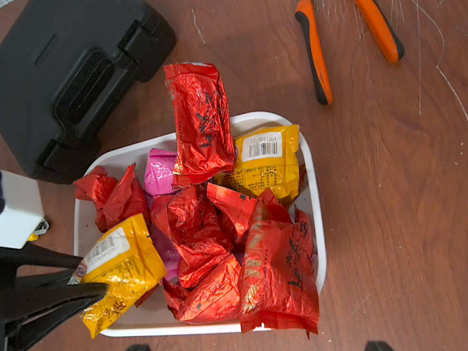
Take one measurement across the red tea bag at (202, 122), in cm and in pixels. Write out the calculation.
Real size ≈ 4.4 cm
Edges: (175, 125), (229, 121)
Size in pixels = √((229 - 175)² + (125 - 121)²) = 54 px
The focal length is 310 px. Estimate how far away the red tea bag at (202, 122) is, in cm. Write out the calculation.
Depth = focal length · real size / size in pixels = 310 · 4.4 / 54 = 25.3 cm
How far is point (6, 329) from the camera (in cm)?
22.3
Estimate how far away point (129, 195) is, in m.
0.278
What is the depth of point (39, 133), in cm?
35.2
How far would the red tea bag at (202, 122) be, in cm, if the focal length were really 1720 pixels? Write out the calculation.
Depth = focal length · real size / size in pixels = 1720 · 4.4 / 54 = 140.1 cm
